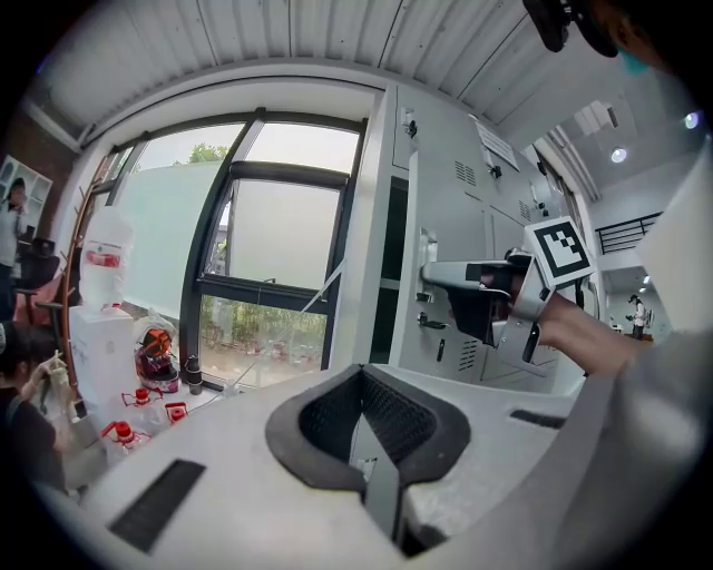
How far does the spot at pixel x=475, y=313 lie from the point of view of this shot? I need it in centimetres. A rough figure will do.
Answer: The spot at pixel x=475, y=313 sits about 19 centimetres away.
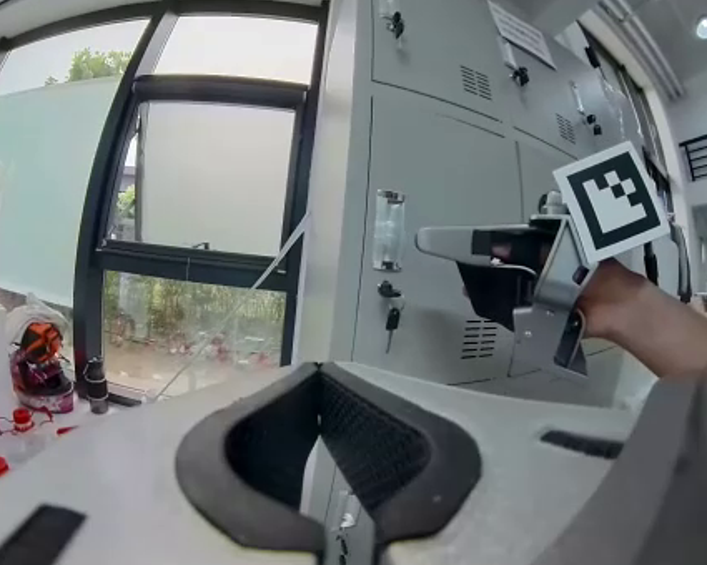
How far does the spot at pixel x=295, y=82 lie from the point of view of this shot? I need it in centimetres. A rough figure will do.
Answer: The spot at pixel x=295, y=82 sits about 94 centimetres away.
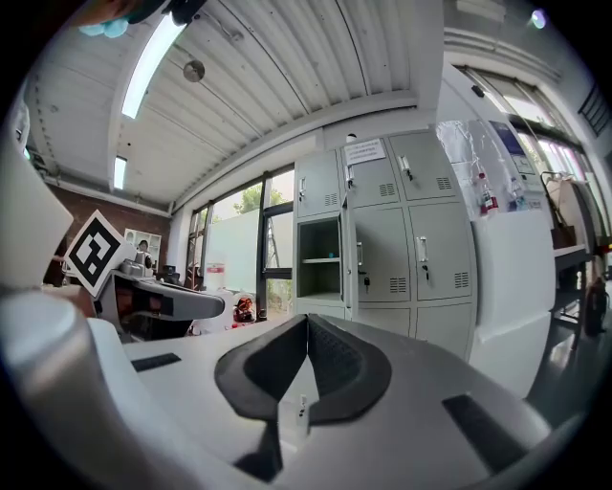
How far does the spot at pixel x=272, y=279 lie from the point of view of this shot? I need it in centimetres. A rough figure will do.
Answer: The spot at pixel x=272, y=279 sits about 186 centimetres away.
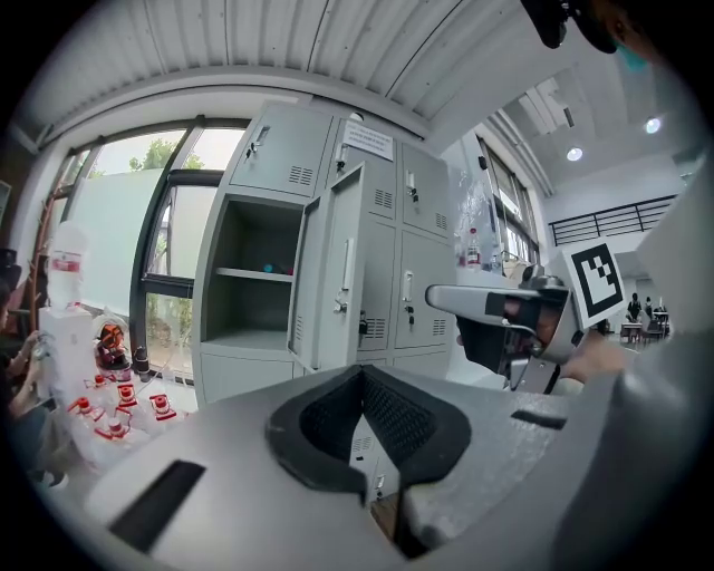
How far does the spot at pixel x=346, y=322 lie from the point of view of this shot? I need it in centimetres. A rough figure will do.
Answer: The spot at pixel x=346, y=322 sits about 25 centimetres away.
